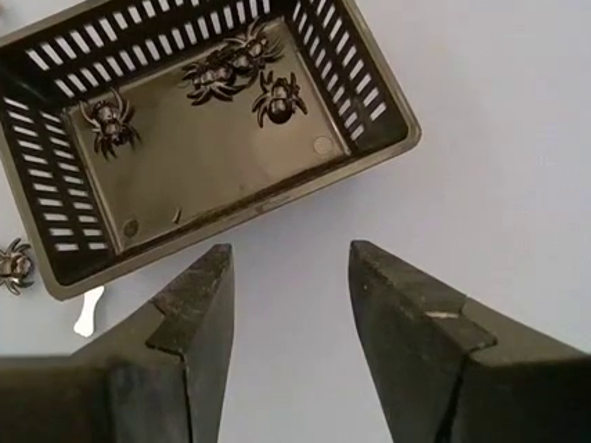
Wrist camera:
Turn this picture through a full turn: is the spider then on the right or left of it?
Options: right | left
=> left
If you push the spider toward the centre of the photo, on which side of it are you, left or right?
Options: left | right
=> left
